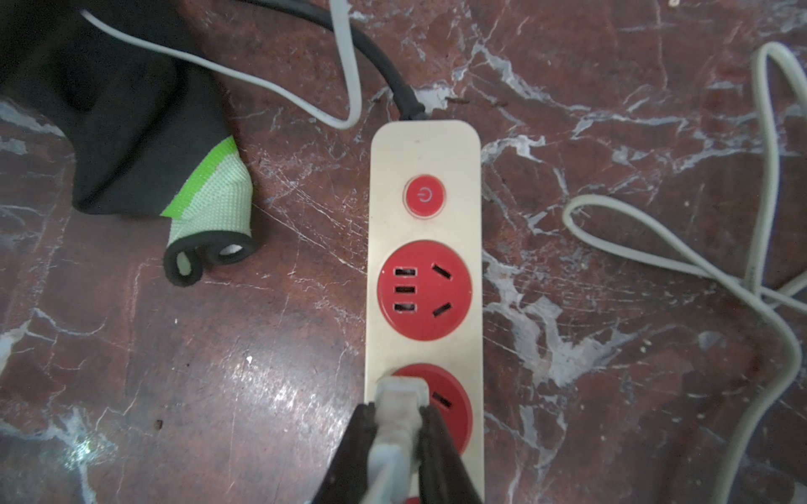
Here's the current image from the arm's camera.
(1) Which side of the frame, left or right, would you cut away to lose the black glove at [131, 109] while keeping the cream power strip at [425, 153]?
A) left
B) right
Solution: A)
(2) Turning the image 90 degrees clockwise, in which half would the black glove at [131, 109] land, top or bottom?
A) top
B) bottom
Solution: A)
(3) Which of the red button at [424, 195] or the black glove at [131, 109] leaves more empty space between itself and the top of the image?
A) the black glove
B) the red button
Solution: B)
